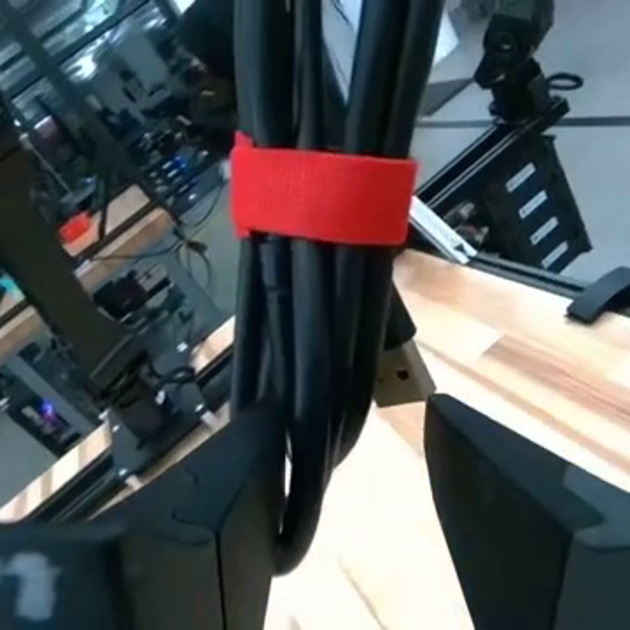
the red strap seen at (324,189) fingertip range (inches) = 1.8
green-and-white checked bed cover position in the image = can't see any green-and-white checked bed cover
